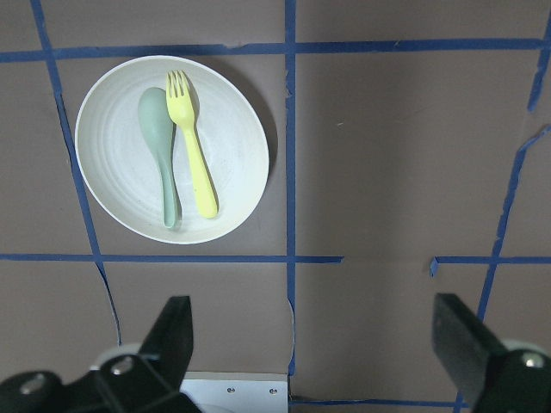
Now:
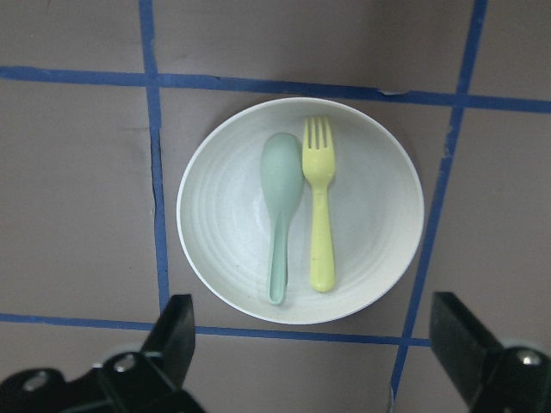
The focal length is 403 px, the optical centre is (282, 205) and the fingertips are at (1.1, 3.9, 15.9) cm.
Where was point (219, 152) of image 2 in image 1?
[106, 107]
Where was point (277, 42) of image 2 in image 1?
[136, 15]
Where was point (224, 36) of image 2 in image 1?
[95, 14]
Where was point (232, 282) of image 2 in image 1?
[136, 214]
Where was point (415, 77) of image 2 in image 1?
[249, 31]
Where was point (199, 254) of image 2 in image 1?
[103, 191]
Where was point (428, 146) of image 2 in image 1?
[272, 89]
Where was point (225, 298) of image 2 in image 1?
[131, 227]
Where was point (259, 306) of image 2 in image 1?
[159, 232]
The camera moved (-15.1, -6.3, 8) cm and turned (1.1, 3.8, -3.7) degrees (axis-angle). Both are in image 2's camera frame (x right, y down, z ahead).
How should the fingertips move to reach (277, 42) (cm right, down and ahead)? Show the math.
Match in image 1: (136, 15)
Lens distortion: small
Corrected for the turn = (136, 15) rotated by (-1.1, -3.8, 3.7) degrees = (119, 10)
Parallax in x = 119 - 277 = -158 px
Pixels from centre = 119 - 282 = -163 px
Depth = (focal length * move right - pixels from centre * move ahead) / parallax = (403 * (-15.1) - (-163) * 8) / (-158) = (-6085.3 - (-1304)) / (-158) = -4781.3 / (-158) = 30.3 cm
Right of the camera = (x - centre x) * depth / focal length = (277 - 282) * 30.3 / 403 = -0.4 cm
Down from the camera = (y - centre y) * depth / focal length = (42 - 205) * 30.3 / 403 = -12.3 cm
From the fingertips = (right, down, depth) - fingertips = (-0.4, -12.3, 30.3) - (1.1, 3.9, 15.9) = (-1.5, -16.2, 14.4) cm
Would the fingertips close on that exact spot? no
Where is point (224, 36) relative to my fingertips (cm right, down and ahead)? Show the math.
Match in image 1: (95, 14)
Lens distortion: small
Corrected for the turn = (95, 14) rotated by (-1.1, -3.8, 3.7) degrees = (76, 5)
Parallax in x = 76 - 224 = -148 px
Pixels from centre = 76 - 282 = -206 px
Depth = (focal length * move right - pixels from centre * move ahead) / parallax = (403 * (-15.1) - (-206) * 8) / (-148) = (-6085.3 - (-1648)) / (-148) = -4437.3 / (-148) = 30.0 cm
Right of the camera = (x - centre x) * depth / focal length = (224 - 282) * 30.0 / 403 = -4.3 cm
Down from the camera = (y - centre y) * depth / focal length = (36 - 205) * 30.0 / 403 = -12.6 cm
From the fingertips = (right, down, depth) - fingertips = (-4.3, -12.6, 30.0) - (1.1, 3.9, 15.9) = (-5.4, -16.5, 14.1) cm
Would the fingertips close on that exact spot? no
